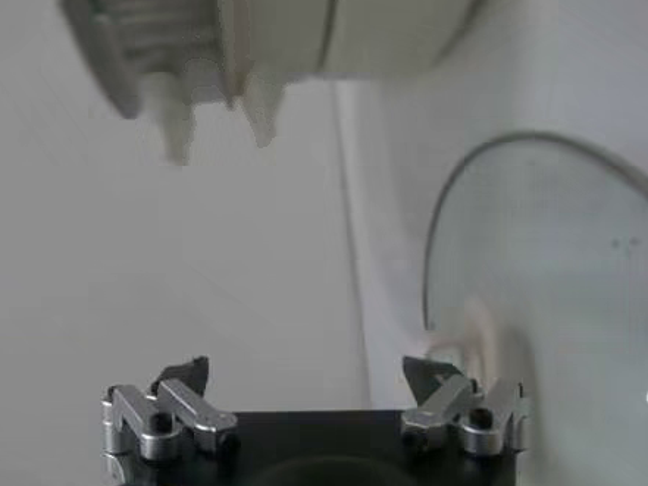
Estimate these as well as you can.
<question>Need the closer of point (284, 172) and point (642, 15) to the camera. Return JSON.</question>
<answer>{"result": "point (642, 15)"}</answer>
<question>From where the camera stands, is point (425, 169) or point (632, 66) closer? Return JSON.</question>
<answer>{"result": "point (632, 66)"}</answer>
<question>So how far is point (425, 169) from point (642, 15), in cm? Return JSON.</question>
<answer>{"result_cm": 20.9}</answer>
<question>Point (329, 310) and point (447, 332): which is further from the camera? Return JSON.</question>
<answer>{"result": "point (329, 310)"}</answer>
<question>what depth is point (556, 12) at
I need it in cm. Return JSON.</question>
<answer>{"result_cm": 22.7}</answer>
